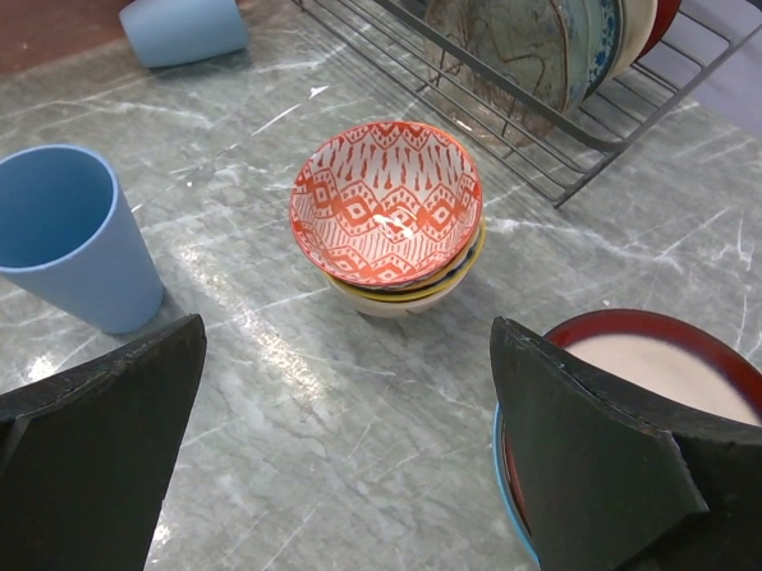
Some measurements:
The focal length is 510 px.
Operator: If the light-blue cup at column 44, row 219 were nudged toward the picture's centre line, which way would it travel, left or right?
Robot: right
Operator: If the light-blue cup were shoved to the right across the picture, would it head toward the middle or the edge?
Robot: the middle
